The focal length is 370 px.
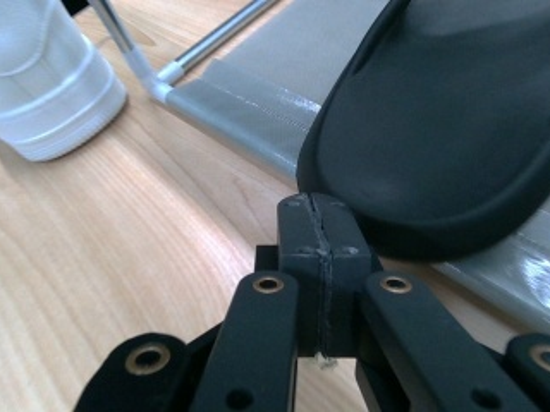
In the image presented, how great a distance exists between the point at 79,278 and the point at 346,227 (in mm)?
148

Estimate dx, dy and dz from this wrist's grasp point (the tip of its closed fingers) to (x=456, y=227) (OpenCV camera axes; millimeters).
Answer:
(45, 0, 0)

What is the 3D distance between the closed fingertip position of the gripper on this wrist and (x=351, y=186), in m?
0.018

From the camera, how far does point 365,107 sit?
0.139m

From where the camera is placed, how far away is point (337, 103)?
0.142 meters

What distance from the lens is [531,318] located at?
0.403 feet

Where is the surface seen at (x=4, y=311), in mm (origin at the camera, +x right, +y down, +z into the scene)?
(-131, 51, 181)

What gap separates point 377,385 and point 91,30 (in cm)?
36.6

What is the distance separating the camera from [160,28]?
0.976 ft

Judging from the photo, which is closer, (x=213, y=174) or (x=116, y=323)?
(x=116, y=323)

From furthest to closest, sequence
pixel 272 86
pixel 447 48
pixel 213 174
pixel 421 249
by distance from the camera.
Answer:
pixel 272 86 > pixel 213 174 > pixel 447 48 > pixel 421 249

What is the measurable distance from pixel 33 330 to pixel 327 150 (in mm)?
156

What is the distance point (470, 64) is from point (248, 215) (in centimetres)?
11.2

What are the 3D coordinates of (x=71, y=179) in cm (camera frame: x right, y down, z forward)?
(-12.1, -1.6, 22.3)

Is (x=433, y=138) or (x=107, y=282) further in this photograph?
(x=107, y=282)

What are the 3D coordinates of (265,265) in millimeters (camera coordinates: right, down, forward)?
(-2, 14, 86)

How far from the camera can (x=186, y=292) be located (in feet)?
0.535

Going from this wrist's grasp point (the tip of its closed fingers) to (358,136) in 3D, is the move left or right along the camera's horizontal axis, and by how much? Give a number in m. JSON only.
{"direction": "right", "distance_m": 0.019}

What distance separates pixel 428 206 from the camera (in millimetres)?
116

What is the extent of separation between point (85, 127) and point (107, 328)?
12.7cm

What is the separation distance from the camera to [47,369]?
158 millimetres

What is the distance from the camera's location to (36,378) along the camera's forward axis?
15.7cm

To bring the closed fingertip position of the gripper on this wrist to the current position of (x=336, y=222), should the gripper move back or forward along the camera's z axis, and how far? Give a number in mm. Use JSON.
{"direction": "back", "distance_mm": 23}

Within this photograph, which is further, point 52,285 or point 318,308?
point 52,285

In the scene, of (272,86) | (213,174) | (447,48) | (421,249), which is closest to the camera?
(421,249)

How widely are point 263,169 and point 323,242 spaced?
0.115 m

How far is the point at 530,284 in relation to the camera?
0.128 meters
